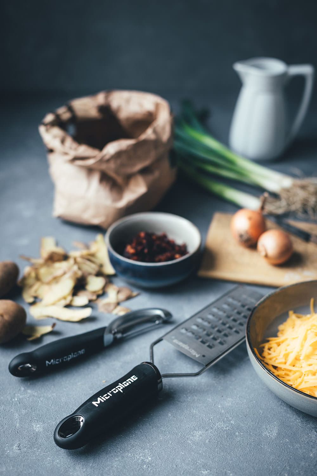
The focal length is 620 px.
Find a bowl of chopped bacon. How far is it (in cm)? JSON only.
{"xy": [154, 249], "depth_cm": 80.1}
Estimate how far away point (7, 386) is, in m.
0.674
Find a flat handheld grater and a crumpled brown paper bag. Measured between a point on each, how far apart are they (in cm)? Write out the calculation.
Flat handheld grater: pixel (148, 377), depth ≈ 64.1 cm
Crumpled brown paper bag: pixel (108, 155), depth ≈ 83.5 cm
Gap across the image ≈ 26.1 cm
Depth gap = 83.5 - 64.1 = 19.4 cm
Distance = sqrt(gap across the image^2 + depth gap^2) = sqrt(26.1^2 + 19.4^2) = 32.5 cm
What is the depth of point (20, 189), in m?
1.024
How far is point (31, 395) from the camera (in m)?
0.666
